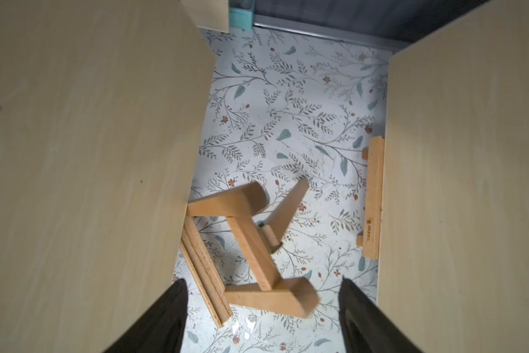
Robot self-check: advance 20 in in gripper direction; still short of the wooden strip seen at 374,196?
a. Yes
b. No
b.
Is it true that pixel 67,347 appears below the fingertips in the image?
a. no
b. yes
b.
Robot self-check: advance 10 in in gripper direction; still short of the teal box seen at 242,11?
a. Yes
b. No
a.
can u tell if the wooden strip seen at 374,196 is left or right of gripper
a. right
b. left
a.
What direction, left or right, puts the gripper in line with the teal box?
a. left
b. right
a.
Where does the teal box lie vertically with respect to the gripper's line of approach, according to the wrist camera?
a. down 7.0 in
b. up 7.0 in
b.
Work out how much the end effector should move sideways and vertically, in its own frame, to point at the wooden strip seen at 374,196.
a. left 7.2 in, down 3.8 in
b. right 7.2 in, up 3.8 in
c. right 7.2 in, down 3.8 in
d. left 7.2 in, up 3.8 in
c.
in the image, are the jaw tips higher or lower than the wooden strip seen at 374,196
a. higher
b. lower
b.
